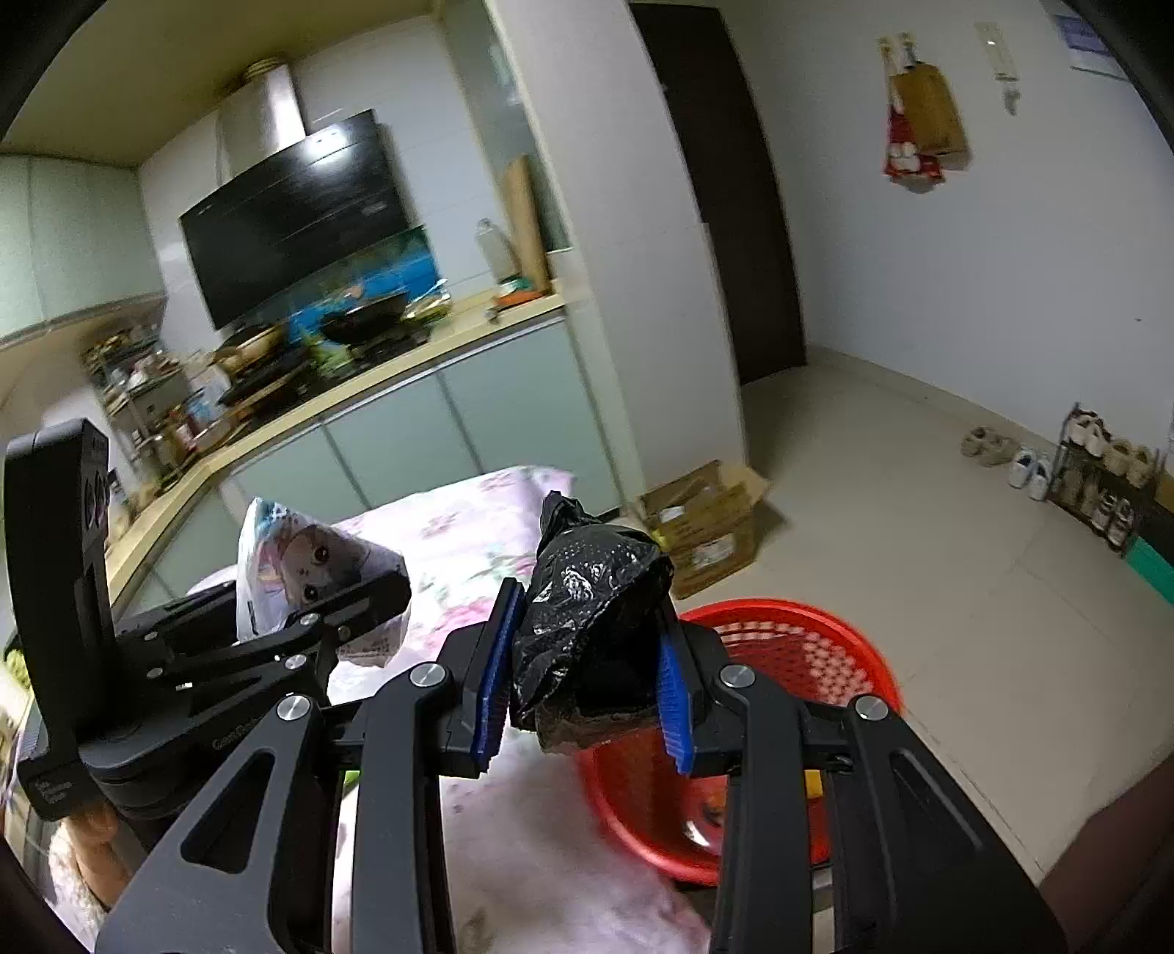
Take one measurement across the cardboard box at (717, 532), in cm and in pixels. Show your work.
Real size ~ 29.2 cm
Opposite edges: (688, 474), (736, 569)
Size in pixels = sqrt((736 - 688)**2 + (569 - 474)**2) = 106 px
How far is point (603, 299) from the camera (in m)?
0.93
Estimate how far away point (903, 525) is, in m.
1.09
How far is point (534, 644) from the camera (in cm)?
9.1
